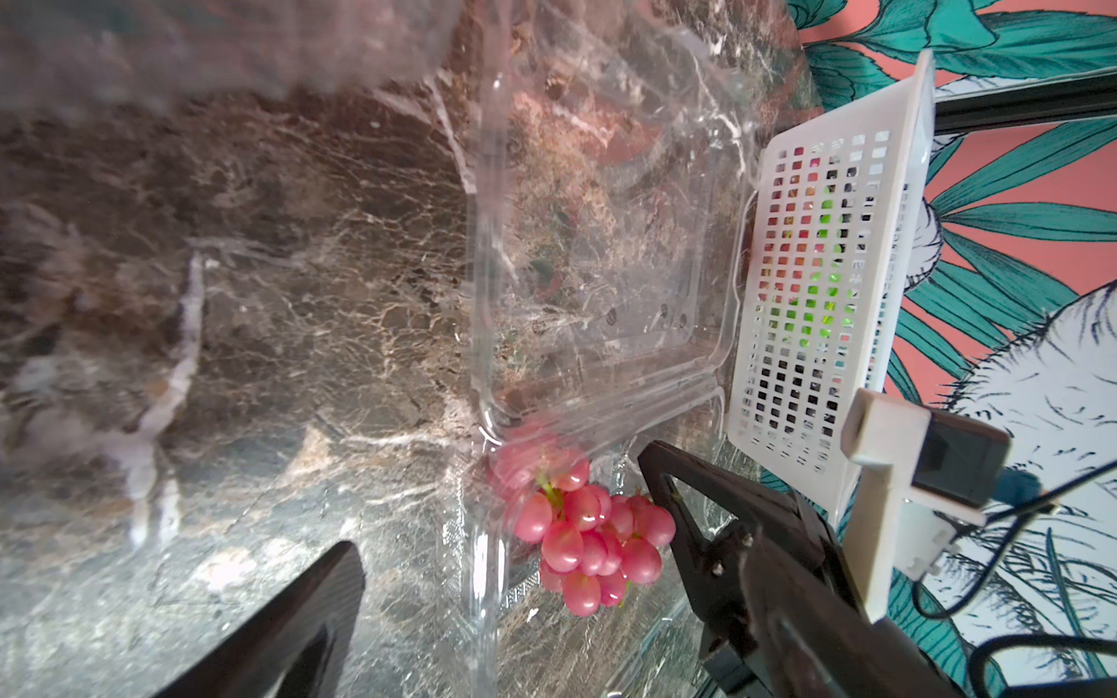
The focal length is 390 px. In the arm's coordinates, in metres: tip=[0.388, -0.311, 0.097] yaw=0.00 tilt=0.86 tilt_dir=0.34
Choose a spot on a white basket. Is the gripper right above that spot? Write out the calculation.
White basket: pixel (843, 168)
Where the gripper would land: (396, 453)
Offset right in the image ≈ 0.319 m
Offset up in the image ≈ 0.125 m
Image right, in the arm's axes = (cos(yaw), sin(yaw)) = (cos(0.00), sin(0.00)) = (1.000, 0.000)
Image up, in the arm's axes = (-sin(yaw), cos(yaw)) = (0.000, 1.000)
Move = offset right × image right + offset up × image up = 0.319 × (1.000, 0.000) + 0.125 × (0.000, 1.000) = (0.319, 0.125) m
Goal = tip + move = (0.388, -0.311) + (0.319, 0.125) = (0.707, -0.186) m
Distance to move = √(0.319² + 0.125²) = 0.343 m
Lined up (within 0.02 m)? 0.343 ≥ 0.02, so no
